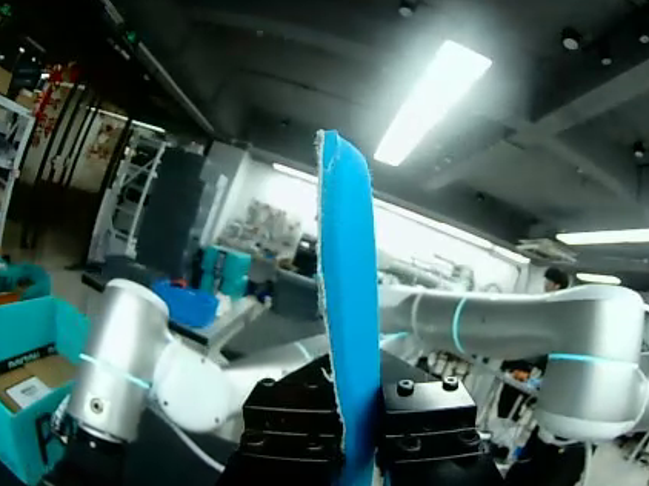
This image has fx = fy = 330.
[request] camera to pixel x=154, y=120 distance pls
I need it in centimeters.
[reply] 395.5
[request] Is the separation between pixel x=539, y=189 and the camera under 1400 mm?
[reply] nope
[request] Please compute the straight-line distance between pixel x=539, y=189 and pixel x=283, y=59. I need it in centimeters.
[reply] 310.6
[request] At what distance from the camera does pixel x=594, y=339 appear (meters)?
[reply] 0.248
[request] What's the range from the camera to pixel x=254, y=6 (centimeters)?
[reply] 215.1
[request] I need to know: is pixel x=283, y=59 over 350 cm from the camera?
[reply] nope
